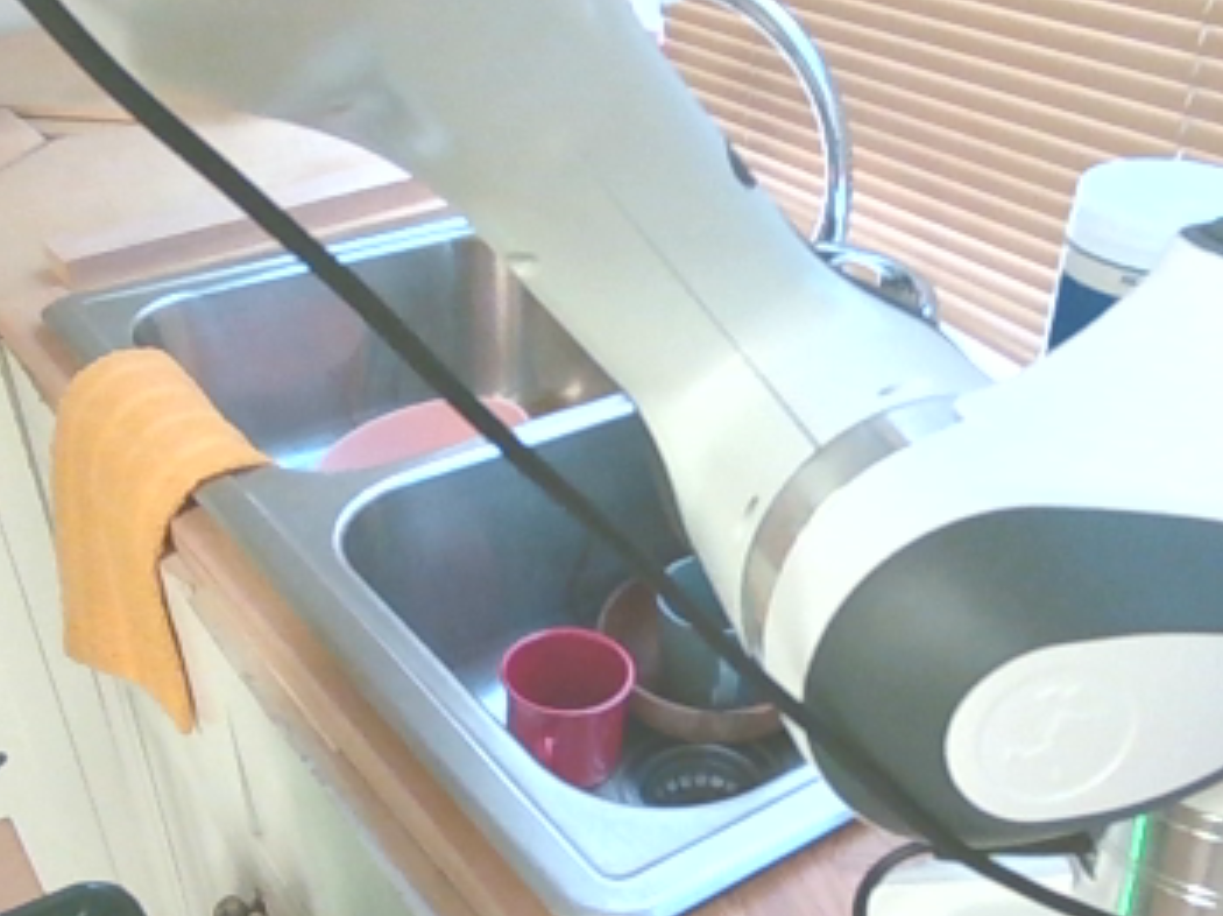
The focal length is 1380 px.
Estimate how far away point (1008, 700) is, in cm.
27.9
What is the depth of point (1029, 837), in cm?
29.7
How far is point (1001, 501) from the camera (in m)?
0.28
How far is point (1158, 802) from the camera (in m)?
0.30
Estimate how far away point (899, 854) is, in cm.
38.6
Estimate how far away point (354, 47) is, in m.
0.22
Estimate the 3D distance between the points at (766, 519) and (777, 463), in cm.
1.7
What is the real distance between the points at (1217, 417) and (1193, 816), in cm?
10.8
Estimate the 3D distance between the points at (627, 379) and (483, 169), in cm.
7.5
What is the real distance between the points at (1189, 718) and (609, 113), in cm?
18.7
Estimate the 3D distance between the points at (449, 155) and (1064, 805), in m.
0.20
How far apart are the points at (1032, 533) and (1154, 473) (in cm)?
3.1
